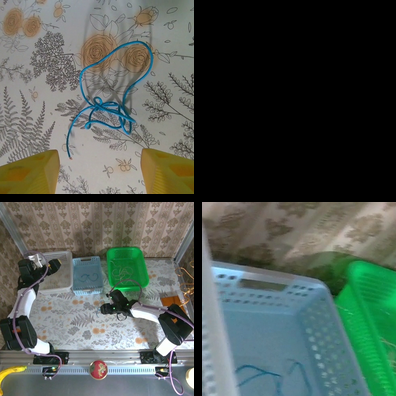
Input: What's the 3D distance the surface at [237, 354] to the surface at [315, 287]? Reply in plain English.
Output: approx 15.4 centimeters
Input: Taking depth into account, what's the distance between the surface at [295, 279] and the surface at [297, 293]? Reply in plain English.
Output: They're about 3.5 centimeters apart.
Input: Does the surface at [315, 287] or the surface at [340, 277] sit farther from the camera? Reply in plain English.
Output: The surface at [340, 277] is deeper.
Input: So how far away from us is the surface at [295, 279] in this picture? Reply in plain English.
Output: It's roughly 45.0 centimeters from the lens.
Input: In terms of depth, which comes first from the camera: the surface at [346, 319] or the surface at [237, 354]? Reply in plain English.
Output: The surface at [237, 354] is closer to the camera.
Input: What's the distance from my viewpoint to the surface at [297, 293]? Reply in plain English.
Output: The depth is 47.7 centimeters.
